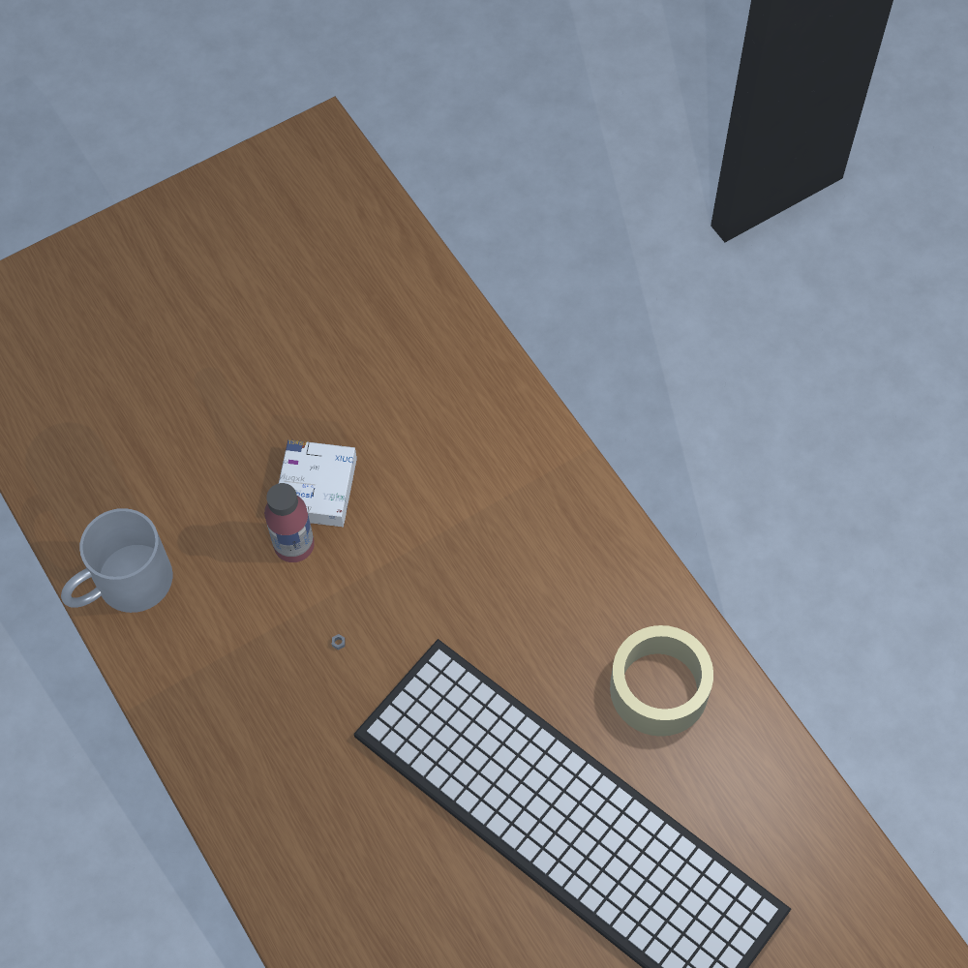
> I want to know how far the keyboard at (568,820) is from the mug at (120,556). Answer in cm. A rough figure will do.
Roughly 54 centimetres
> I want to know how far pixel (707,475) is from pixel (911,255). Answer in cm. A rough figure will do.
Roughly 59 centimetres
> I want to know how far the bottle at (288,524) is from pixel (702,936). Answer in cm. A rough figure will do.
Roughly 57 centimetres
> I want to know how far pixel (135,181) is from pixel (676,152). Answer in cm. A rough figure will do.
Roughly 100 centimetres
